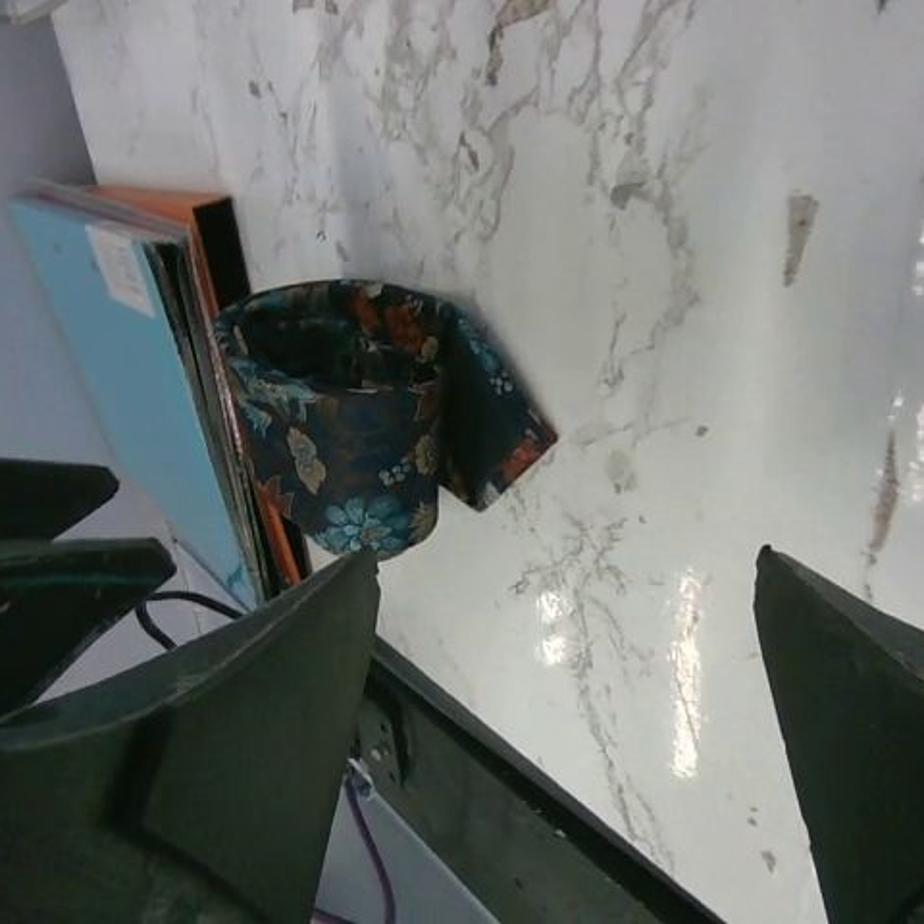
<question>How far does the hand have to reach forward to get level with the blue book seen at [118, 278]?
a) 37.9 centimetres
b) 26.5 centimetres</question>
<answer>b</answer>
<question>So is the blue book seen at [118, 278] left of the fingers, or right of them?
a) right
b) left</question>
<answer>b</answer>
